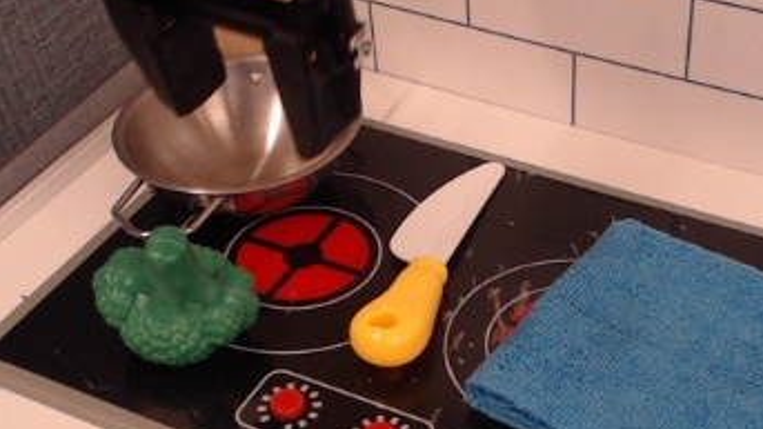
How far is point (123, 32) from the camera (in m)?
0.434
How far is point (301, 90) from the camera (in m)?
0.407
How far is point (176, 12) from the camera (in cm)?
42.8
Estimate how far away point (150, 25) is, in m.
0.431
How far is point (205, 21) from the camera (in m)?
0.423
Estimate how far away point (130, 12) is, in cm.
42.4
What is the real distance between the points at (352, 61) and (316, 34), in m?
0.013
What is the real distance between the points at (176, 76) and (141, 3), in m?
0.031
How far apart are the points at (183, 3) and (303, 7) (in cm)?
5.1
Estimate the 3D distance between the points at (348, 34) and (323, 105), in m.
0.026
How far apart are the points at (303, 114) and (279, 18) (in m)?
0.029
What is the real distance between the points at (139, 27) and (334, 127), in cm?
6.8
